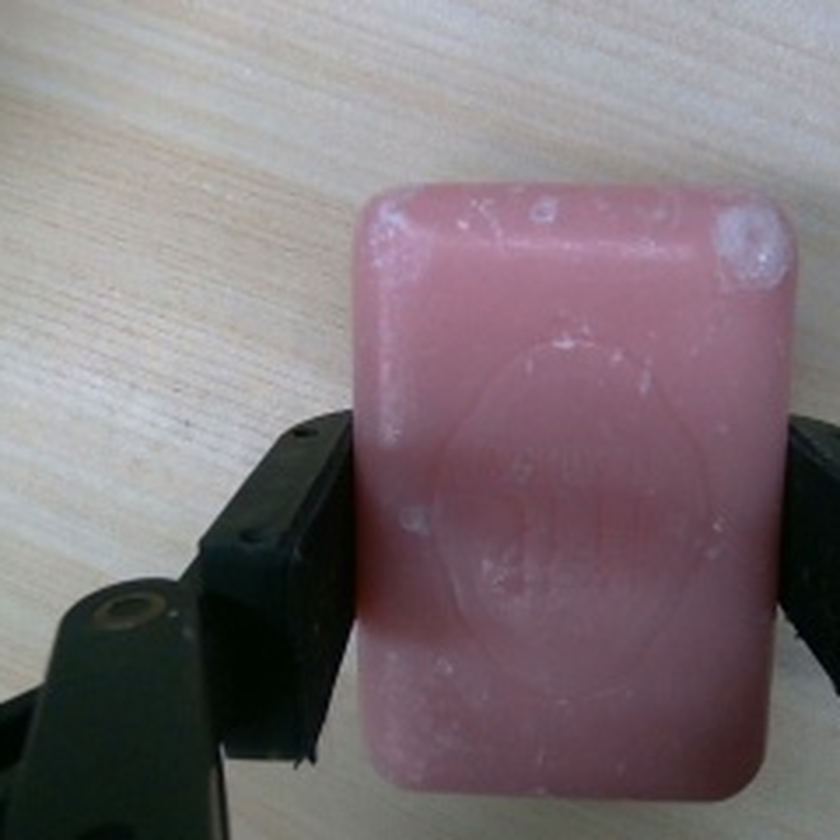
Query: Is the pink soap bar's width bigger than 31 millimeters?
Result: yep
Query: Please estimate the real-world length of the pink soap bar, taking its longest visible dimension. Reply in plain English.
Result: close to 68 millimeters
